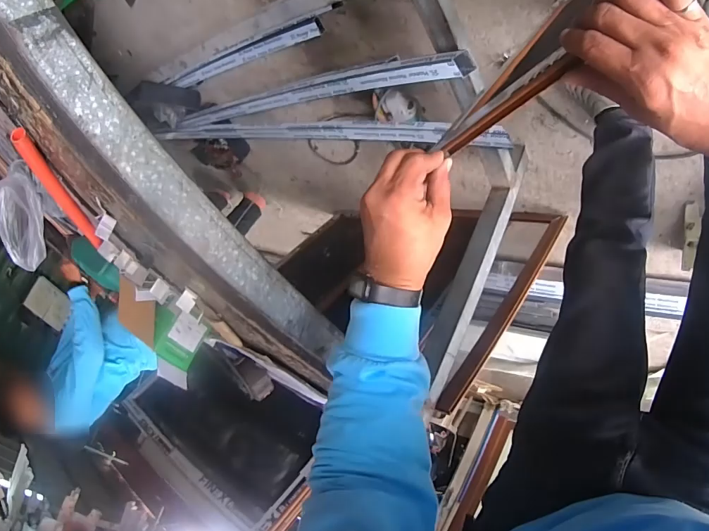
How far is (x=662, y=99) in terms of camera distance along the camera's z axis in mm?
193

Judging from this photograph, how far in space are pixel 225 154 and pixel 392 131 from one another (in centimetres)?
98.6

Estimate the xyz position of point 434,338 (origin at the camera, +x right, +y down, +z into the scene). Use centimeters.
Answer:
(15.3, 14.5, 83.6)

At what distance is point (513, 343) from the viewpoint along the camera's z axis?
1.793 meters

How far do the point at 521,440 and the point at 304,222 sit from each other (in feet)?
5.878

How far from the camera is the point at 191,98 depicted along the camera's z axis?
1.548 metres

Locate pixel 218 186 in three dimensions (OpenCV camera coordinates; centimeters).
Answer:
(-72.3, -39.8, 216.9)

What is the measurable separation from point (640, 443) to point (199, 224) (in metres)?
0.528

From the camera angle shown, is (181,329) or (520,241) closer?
(181,329)

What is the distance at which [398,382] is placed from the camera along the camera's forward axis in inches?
15.85

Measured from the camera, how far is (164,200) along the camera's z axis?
369mm

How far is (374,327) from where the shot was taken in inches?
15.99

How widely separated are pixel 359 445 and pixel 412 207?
226mm

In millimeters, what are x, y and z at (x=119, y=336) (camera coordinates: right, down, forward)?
(-931, 292, 1509)

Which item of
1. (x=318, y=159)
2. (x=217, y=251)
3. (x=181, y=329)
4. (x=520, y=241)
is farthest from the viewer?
(x=318, y=159)

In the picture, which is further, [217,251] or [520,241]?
[520,241]

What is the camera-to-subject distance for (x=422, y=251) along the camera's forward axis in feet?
1.319

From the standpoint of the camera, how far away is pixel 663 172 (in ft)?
2.807

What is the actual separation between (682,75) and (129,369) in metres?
1.891

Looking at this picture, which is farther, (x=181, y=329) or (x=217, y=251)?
(x=181, y=329)

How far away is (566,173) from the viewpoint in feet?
3.371

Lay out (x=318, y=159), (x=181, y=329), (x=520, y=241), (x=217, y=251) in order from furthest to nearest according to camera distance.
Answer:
(x=318, y=159) > (x=520, y=241) > (x=181, y=329) > (x=217, y=251)

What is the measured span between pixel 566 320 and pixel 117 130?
586 mm
